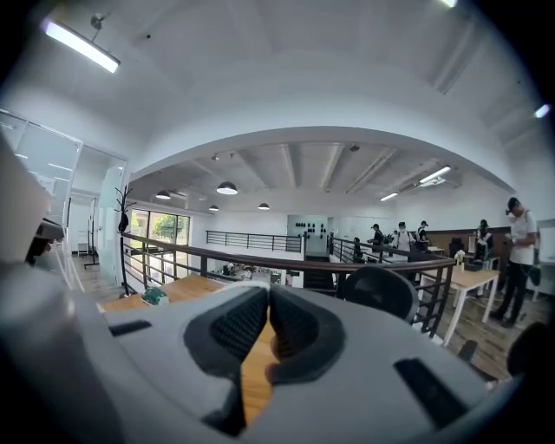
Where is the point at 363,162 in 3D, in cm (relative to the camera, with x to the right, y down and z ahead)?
(314.6, -198.7, 369.0)

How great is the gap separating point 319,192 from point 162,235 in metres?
8.711

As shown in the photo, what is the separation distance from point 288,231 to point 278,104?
6.407m

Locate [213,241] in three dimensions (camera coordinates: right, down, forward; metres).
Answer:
(-3.664, 1.314, 7.902)

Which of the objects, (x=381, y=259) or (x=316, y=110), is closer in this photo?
(x=316, y=110)

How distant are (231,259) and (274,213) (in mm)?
6119

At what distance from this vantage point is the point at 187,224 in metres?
7.174

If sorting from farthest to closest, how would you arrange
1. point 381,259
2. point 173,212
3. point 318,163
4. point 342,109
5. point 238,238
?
point 238,238, point 173,212, point 318,163, point 381,259, point 342,109

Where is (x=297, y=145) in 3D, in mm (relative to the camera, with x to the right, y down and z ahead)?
(792, -2255, 3535)

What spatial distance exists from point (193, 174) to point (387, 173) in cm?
778.0

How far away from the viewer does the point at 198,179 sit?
5509 millimetres

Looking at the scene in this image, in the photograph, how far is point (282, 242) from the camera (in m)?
7.038

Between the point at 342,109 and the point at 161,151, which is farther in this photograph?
the point at 161,151

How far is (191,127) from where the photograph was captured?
134.3 cm

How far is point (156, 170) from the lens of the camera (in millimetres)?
1743

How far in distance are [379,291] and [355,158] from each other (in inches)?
185.67

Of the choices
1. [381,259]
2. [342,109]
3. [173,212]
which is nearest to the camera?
[342,109]

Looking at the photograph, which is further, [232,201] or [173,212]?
[232,201]

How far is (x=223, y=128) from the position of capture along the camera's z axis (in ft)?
3.919

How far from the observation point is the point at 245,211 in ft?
24.680

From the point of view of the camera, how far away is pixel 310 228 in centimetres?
696.5

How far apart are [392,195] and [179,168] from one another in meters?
9.437

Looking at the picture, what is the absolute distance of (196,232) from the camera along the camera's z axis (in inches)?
291.00
